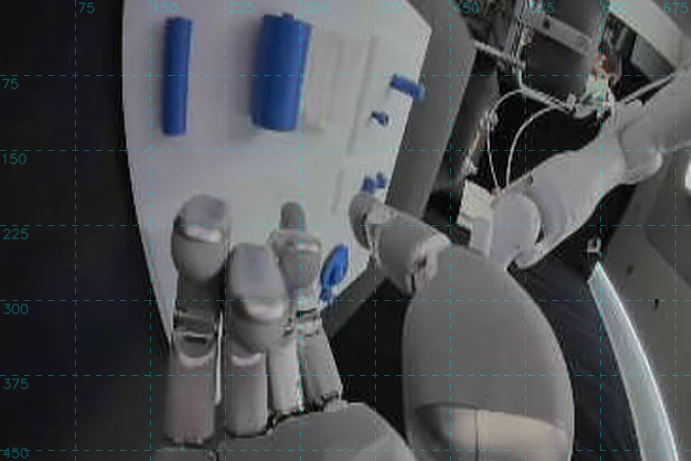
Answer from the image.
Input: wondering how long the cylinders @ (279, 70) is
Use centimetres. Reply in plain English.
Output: About 5.7 centimetres, I think.
